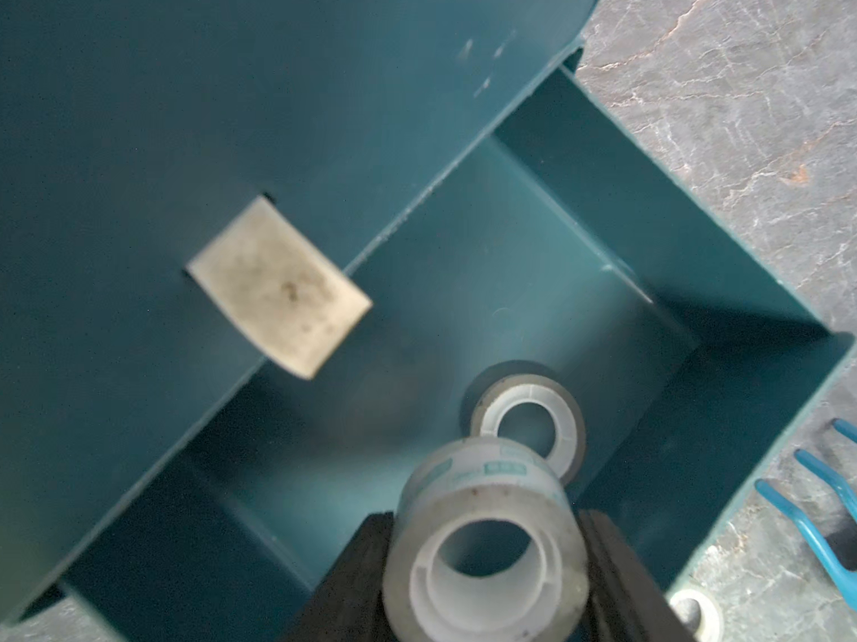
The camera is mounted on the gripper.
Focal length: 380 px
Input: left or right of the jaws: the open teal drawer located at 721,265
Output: right
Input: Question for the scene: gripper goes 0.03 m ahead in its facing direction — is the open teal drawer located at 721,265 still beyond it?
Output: yes
